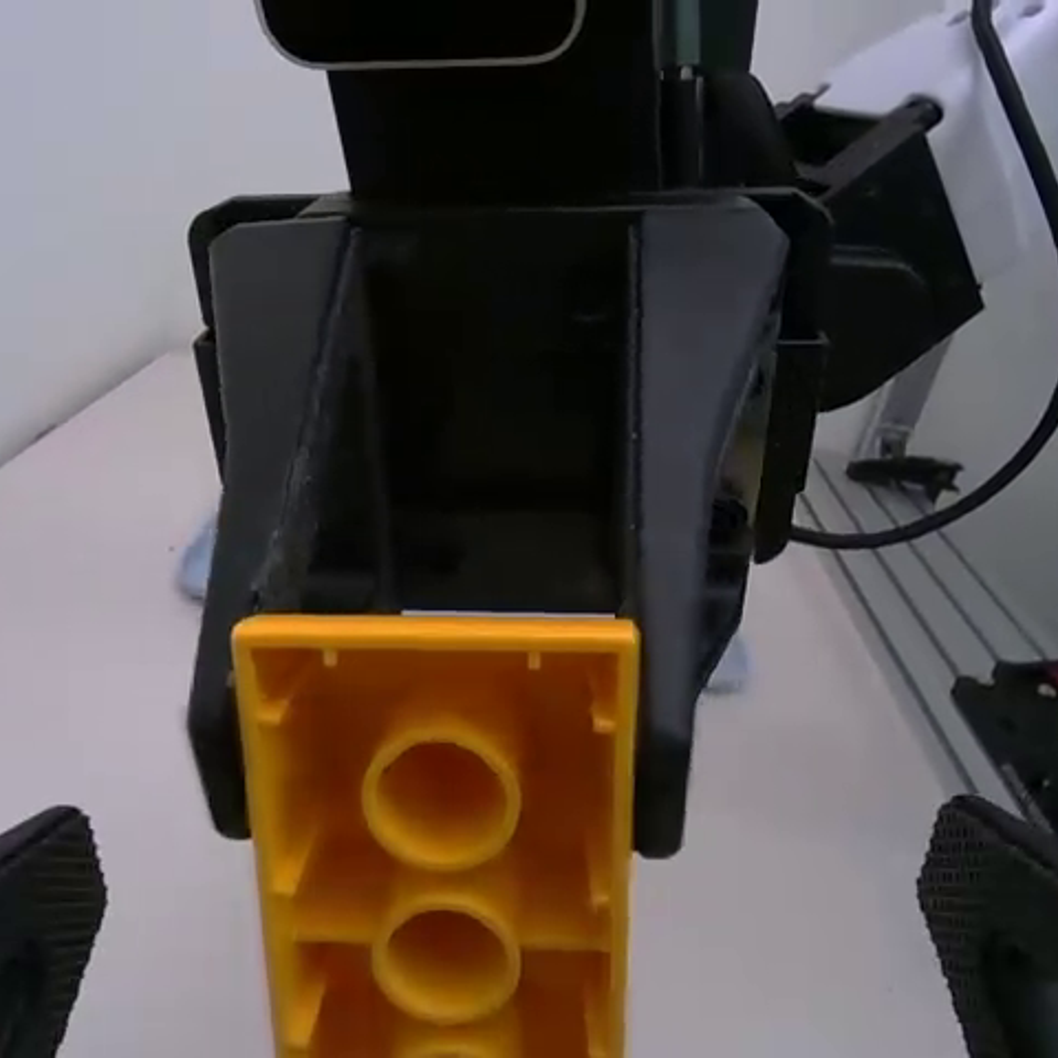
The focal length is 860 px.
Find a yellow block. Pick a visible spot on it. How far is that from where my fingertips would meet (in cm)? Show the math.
Where the fingertips would meet: at (514, 849), depth ≈ 9.5 cm
Yellow block: at (446, 633), depth ≈ 6.4 cm
Forward = object depth - fingertip depth = 6.4 - 9.5 = -3.1 cm
Right of the fingertips ≈ -0.5 cm
Down from the fingertips ≈ -2.7 cm
Distance = sqrt(forward^2 + right^2 + down^2) = sqrt((-3.1)^2 + (-0.5)^2 + (-2.7)^2) = 4.1 cm
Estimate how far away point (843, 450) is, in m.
0.922
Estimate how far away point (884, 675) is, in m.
0.610
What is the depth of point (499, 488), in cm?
14.0
